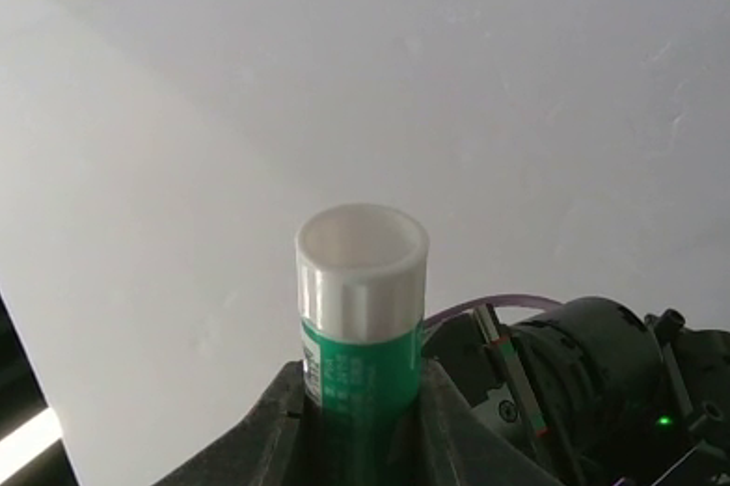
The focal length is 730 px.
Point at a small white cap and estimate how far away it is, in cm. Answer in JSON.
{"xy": [362, 254], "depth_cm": 10.4}
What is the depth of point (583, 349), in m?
0.274
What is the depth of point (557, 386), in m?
0.252
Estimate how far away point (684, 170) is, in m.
0.642
